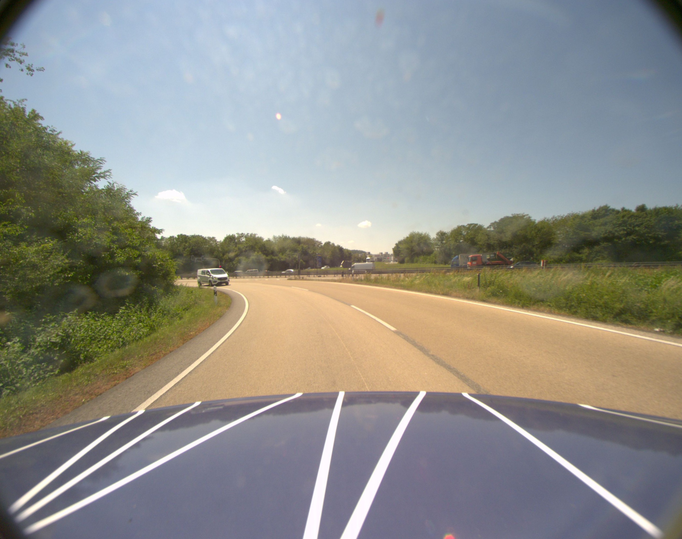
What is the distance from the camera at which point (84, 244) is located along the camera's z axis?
25.5ft

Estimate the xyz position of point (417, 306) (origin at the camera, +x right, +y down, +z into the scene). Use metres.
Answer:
(2.85, 1.31, 9.14)

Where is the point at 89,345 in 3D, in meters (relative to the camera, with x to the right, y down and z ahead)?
(-6.34, 1.84, 6.01)

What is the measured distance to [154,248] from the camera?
486 inches

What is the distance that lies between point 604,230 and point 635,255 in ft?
24.5

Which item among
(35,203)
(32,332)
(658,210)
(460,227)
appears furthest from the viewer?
(460,227)

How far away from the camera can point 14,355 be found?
14.8ft

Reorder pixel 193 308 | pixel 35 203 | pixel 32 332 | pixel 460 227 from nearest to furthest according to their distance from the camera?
pixel 32 332 < pixel 35 203 < pixel 193 308 < pixel 460 227

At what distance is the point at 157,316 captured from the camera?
9.41m

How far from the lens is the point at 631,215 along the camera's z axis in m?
50.4

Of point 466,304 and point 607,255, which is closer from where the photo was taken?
point 466,304

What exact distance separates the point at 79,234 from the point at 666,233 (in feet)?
277

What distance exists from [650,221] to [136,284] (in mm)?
81107

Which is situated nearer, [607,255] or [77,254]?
[77,254]

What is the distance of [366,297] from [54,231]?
11723 mm

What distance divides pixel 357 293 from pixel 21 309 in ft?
39.9

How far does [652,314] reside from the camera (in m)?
5.31

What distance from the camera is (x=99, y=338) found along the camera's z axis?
6289 millimetres

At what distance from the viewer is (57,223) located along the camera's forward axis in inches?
299

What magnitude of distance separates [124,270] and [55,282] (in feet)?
11.3

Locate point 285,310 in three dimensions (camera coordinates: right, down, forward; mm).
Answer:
(-2381, 1609, 10049)

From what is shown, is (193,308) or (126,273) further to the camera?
(193,308)

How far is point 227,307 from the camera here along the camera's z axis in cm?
1197
